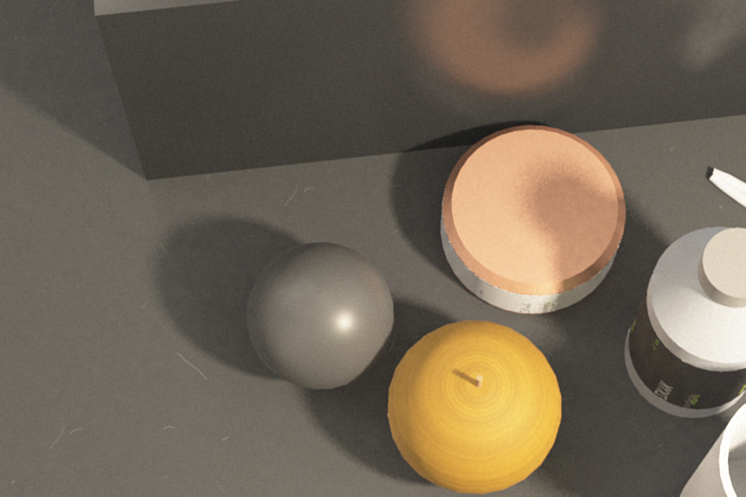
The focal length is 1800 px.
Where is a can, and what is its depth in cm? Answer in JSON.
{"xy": [531, 219], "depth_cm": 83.1}
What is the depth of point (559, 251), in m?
0.826
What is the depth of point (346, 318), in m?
0.786
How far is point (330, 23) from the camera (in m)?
0.747
